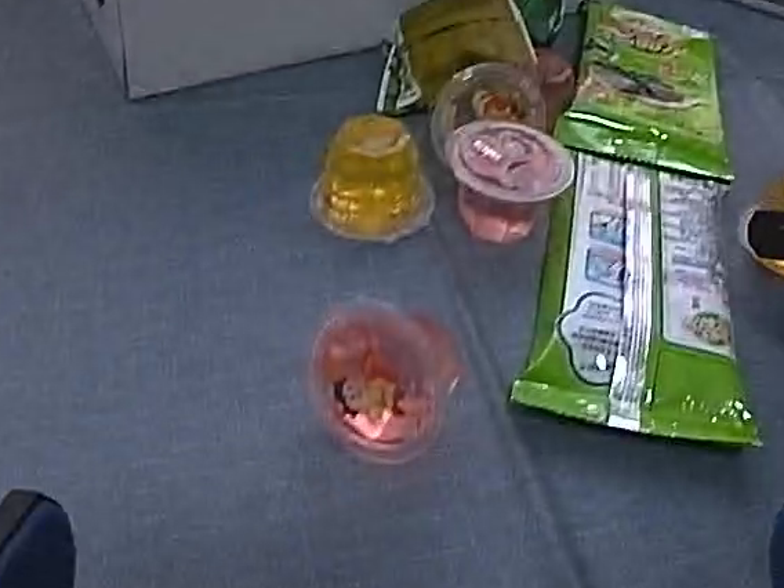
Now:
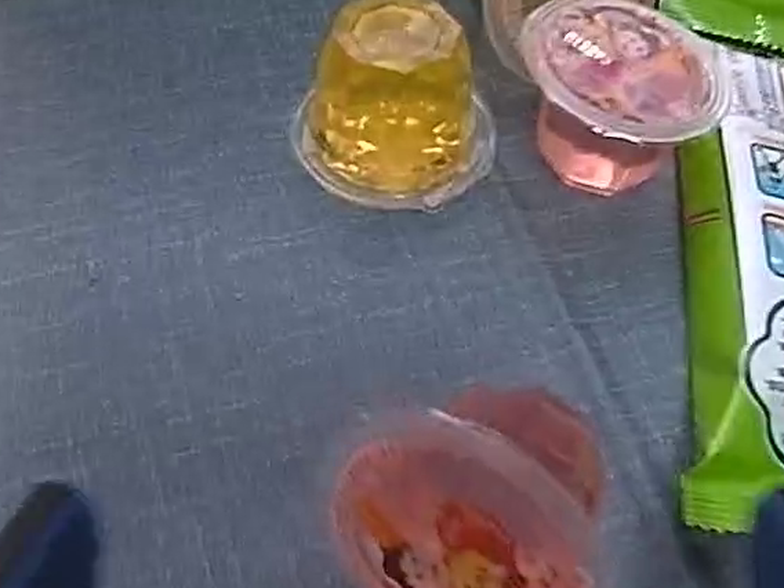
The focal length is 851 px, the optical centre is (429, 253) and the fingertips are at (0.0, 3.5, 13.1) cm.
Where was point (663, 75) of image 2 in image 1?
[533, 168]
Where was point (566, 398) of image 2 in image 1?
[455, 343]
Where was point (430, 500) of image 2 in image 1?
[358, 348]
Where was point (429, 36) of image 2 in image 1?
[392, 140]
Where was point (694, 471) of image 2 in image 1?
[520, 377]
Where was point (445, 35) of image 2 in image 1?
[400, 139]
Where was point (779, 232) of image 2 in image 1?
[597, 258]
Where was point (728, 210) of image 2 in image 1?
[567, 246]
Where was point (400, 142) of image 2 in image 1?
[373, 204]
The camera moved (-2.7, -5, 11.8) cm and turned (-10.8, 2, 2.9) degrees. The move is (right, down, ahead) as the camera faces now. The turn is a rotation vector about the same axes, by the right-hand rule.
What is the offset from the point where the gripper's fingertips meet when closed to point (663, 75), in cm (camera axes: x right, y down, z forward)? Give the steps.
In image 1: (533, 168)
Lens distortion: small
Corrected for the turn = (533, 168) rotated by (10.8, -2, -2.9) degrees = (498, -3)
Shift in x = 498 - 663 = -165 px
Pixels from centre = 498 - 429 = 69 px
Depth = (focal length * move right - pixels from centre * move ahead) / shift = (851 * (-2.7) - 69 * 11.8) / (-165) = (-2297.7 - 814.2) / (-165) = -3111.9 / (-165) = 18.9 cm
Right of the camera: about 5.4 cm
Down from the camera: about -4.1 cm
From the fingertips = (right, down, depth) - fingertips = (5.4, -4.1, 18.9) - (0.0, 3.5, 13.1) = (5.4, -7.6, 5.8) cm
Between the fingers? no
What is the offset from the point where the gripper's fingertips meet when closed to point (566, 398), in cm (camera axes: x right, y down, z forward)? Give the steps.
In image 1: (455, 343)
Lens distortion: small
Corrected for the turn = (455, 343) rotated by (10.8, -2, -2.9) degrees = (426, 181)
Shift in y = 181 - 398 = -217 px
Pixels from centre = 181 - 253 = -72 px
Depth = (focal length * move down - pixels from centre * move ahead) / shift = (851 * (-5) - (-72) * 11.8) / (-217) = (-4255 - (-849.6)) / (-217) = -3405.4 / (-217) = 15.7 cm
Right of the camera = (x - centre x) * depth / focal length = (566 - 429) * 15.7 / 851 = 2.5 cm
Down from the camera = (y - centre y) * depth / focal length = (398 - 253) * 15.7 / 851 = 2.7 cm
From the fingertips = (right, down, depth) - fingertips = (2.5, 2.7, 15.7) - (0.0, 3.5, 13.1) = (2.5, -0.8, 2.6) cm
Between the fingers? no
